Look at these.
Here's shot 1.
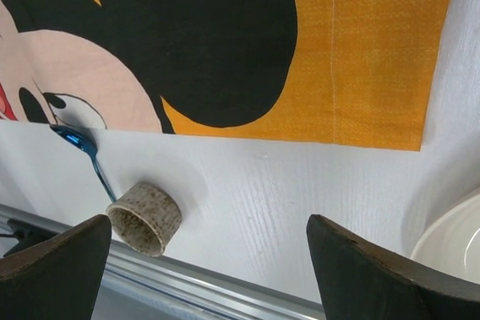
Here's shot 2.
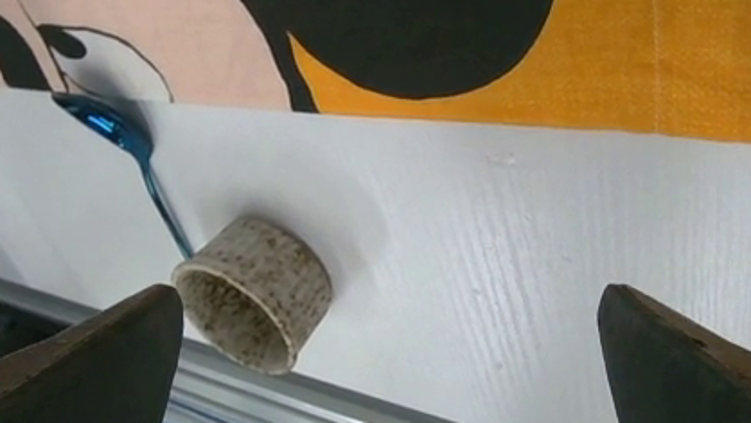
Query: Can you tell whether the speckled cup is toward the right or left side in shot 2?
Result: left
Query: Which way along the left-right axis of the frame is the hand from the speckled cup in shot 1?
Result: right
